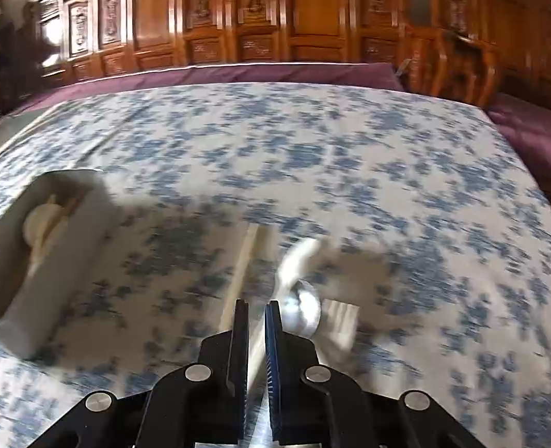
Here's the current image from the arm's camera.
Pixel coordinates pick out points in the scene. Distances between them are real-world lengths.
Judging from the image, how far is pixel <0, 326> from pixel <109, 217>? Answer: Roughly 0.170 meters
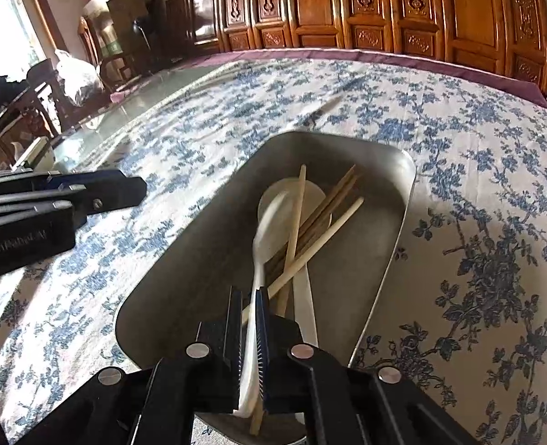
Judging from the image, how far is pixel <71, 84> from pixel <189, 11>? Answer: Roughly 0.878 meters
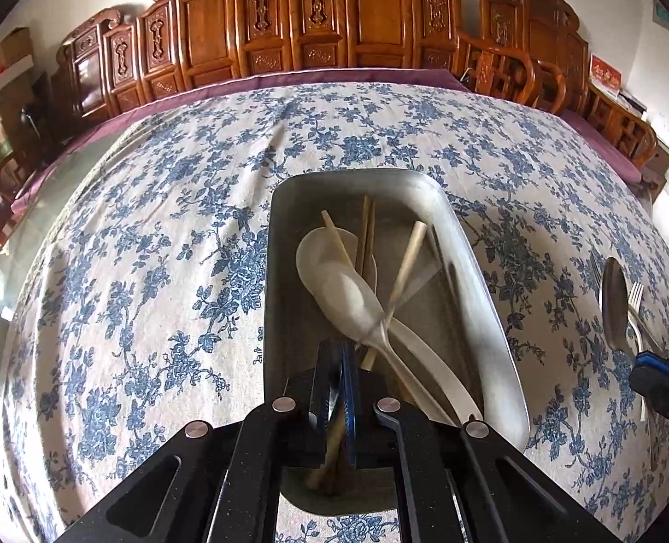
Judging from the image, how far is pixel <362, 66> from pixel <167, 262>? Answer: Roughly 1.111 meters
